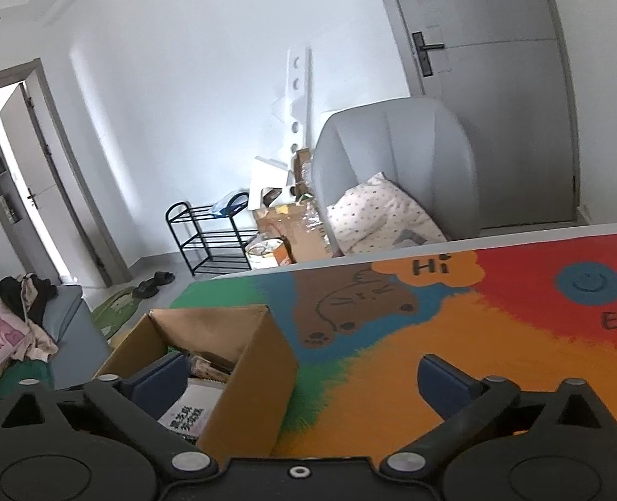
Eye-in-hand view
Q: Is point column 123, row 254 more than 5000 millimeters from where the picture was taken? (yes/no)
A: No.
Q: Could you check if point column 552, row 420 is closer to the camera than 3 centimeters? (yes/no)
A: No.
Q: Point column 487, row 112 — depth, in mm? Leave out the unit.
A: 1628
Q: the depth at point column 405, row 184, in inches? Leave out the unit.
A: 41.3
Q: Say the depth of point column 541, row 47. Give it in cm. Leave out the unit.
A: 135.0
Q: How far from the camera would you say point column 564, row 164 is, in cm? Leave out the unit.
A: 159.2
